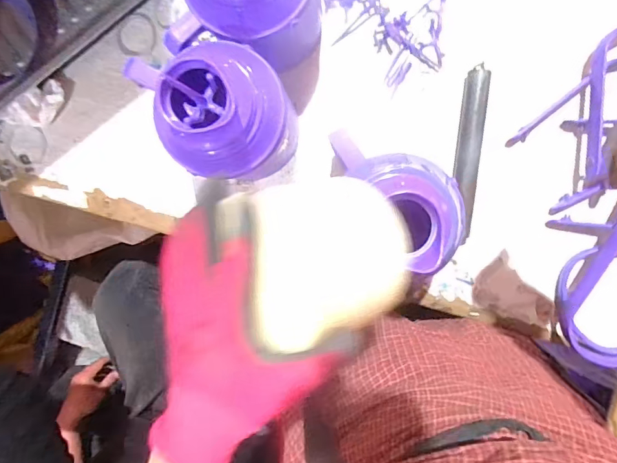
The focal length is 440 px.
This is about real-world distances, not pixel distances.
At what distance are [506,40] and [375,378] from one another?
0.488 m

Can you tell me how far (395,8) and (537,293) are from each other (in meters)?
0.448

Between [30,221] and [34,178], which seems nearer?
[34,178]

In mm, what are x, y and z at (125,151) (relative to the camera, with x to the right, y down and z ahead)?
(-281, -123, 678)

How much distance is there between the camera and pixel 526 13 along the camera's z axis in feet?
2.003

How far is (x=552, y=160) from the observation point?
624 millimetres

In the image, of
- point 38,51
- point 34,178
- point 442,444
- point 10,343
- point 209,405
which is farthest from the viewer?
point 10,343

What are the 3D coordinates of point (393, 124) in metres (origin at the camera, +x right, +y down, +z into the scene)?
(0.123, -0.154, 0.639)

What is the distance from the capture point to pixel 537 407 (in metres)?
0.395

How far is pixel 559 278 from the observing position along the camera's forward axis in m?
0.635

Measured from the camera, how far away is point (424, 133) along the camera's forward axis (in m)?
0.635

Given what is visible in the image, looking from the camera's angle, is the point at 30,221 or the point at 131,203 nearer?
the point at 131,203

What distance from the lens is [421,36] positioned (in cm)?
60.9

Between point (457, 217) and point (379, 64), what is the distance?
0.939ft

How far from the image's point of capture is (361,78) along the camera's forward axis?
2.067ft

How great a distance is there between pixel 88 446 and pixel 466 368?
2.703ft

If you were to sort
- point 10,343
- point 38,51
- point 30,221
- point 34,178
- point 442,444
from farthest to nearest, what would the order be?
point 10,343 > point 30,221 > point 34,178 > point 38,51 > point 442,444

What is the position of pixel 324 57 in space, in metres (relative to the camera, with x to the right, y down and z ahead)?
(0.022, -0.249, 0.629)

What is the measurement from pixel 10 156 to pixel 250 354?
0.624 m

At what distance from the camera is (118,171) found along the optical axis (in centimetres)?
68.1

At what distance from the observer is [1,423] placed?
57.0 cm

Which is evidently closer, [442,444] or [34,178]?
[442,444]

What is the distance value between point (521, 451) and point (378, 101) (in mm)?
478
